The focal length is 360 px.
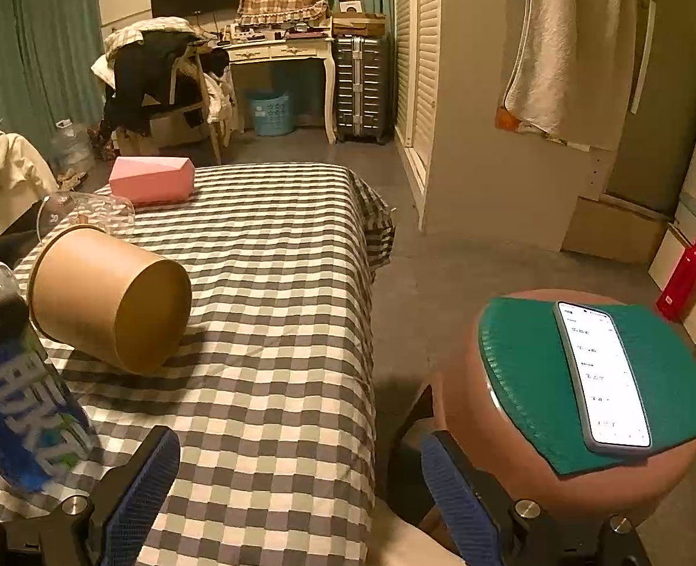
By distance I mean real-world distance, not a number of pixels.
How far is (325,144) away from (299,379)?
7.345 ft

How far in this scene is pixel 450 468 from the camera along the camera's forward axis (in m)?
0.09

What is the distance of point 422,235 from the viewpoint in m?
1.36

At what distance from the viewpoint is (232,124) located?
2386 mm

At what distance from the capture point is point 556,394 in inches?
10.13

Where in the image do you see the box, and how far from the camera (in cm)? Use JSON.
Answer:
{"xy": [149, 178], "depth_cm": 37.7}

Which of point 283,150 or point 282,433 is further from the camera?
point 283,150

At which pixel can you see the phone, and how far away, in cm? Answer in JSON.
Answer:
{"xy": [603, 375], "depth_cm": 25.9}

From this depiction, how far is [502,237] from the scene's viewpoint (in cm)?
133.5

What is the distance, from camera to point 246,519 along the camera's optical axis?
13.6 cm

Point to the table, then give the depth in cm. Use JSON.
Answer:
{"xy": [279, 351], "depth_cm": 22.0}

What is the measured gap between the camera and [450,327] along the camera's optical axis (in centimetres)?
98.4

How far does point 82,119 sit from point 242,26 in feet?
5.97

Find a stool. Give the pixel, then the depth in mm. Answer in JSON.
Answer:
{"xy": [538, 487], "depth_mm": 209}

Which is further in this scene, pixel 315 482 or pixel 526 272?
pixel 526 272

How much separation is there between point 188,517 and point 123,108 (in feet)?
5.94

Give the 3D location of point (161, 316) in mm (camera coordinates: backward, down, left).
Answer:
(-203, 19, 114)

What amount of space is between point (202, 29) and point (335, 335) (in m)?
2.81

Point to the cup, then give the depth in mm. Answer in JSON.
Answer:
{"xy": [111, 298], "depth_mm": 162}

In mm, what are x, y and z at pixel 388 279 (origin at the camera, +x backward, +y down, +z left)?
(-1142, -13, -126)

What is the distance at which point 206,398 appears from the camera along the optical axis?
189mm

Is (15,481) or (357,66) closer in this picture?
(15,481)
